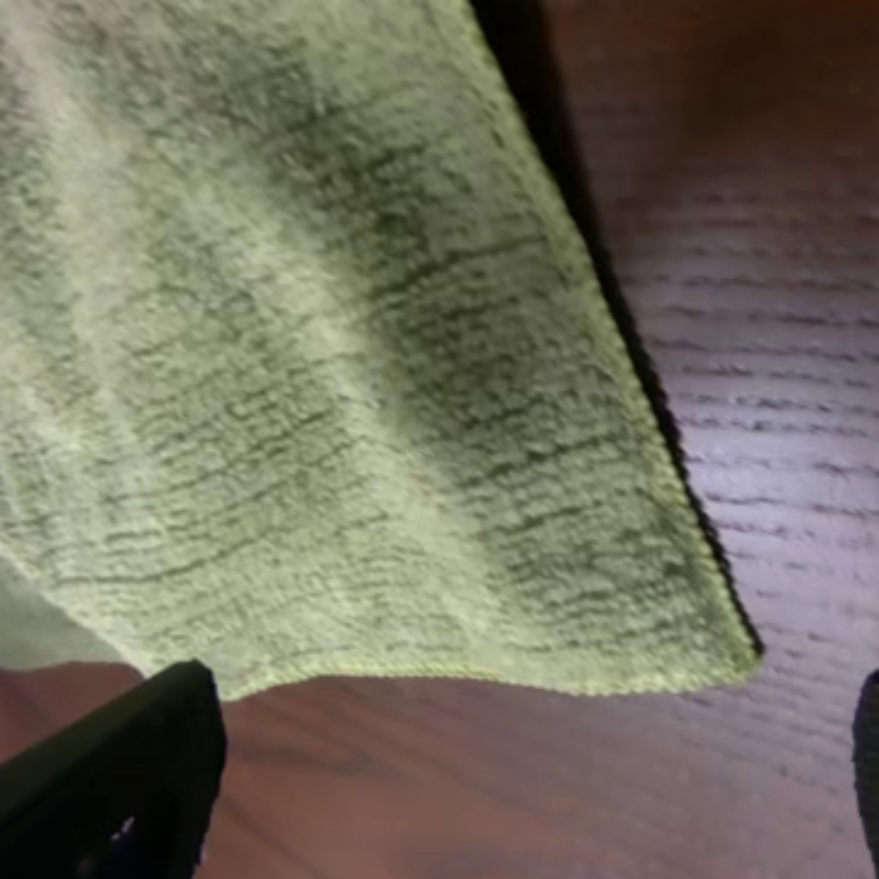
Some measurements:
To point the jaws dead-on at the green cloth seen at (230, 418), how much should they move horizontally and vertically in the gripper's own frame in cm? left by 5.1 cm, then up by 1.8 cm
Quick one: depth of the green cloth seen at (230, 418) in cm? ~13.5 cm
